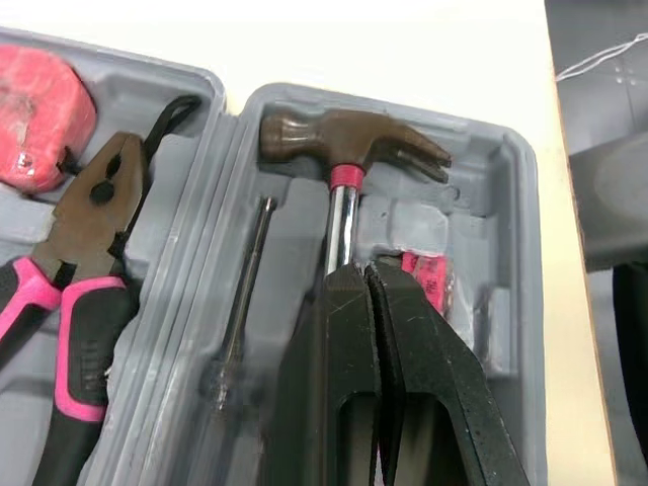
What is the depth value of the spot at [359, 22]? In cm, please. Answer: Maybe 21.4 centimetres.
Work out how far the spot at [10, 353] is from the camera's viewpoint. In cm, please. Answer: Depth: 12.6 centimetres.
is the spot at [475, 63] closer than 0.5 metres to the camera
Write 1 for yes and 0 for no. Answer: 1
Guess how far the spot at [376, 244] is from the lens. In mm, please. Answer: Around 148 millimetres.
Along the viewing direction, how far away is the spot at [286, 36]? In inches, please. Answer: That's 8.1 inches.
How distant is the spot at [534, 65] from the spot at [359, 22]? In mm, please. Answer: 97 millimetres or so.
